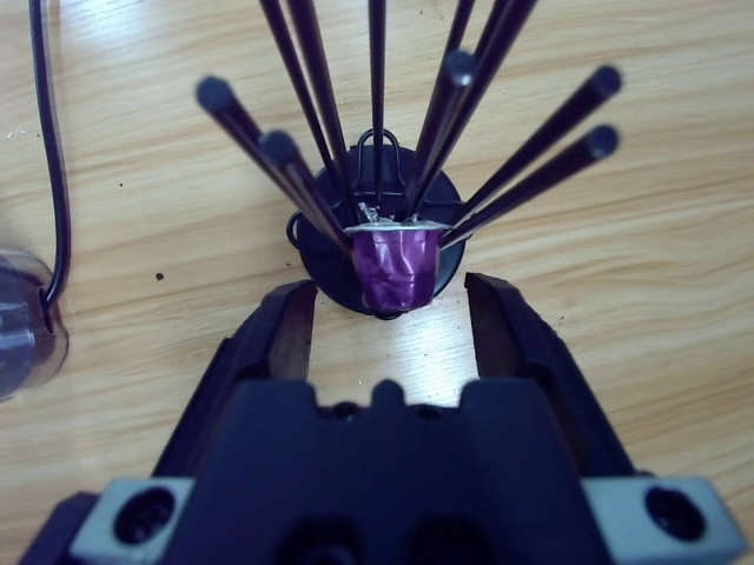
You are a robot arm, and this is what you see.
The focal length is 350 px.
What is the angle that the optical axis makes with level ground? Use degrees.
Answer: 89
